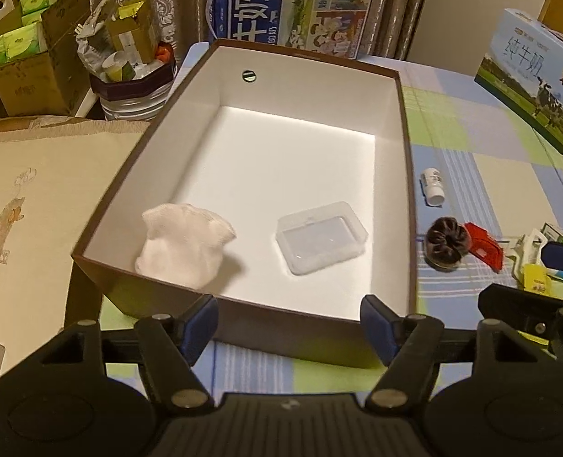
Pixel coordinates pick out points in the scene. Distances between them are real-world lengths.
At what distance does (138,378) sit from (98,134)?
785 millimetres

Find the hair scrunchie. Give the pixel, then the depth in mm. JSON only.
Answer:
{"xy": [448, 242], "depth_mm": 356}

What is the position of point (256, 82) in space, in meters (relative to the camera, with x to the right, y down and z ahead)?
(-0.035, -0.201, 0.440)

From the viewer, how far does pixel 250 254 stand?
1.156ft

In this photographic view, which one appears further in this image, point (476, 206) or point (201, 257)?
point (476, 206)

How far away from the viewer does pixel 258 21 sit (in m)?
0.453

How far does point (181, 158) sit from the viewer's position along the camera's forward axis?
1.268 feet

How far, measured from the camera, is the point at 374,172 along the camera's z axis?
1.416 feet

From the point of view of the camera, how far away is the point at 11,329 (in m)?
0.507

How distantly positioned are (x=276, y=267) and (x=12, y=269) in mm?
639

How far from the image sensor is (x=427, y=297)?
13.36 inches

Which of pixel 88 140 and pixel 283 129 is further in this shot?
pixel 88 140

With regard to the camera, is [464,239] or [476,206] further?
[476,206]

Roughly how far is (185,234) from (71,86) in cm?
97.6

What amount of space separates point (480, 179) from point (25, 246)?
35.68 inches

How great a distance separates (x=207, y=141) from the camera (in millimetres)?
441

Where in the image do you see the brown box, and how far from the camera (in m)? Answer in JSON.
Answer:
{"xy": [408, 221], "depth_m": 0.256}

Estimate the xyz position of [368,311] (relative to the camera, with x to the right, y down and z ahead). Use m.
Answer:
(0.034, 0.032, 0.127)

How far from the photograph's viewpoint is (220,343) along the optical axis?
295 mm
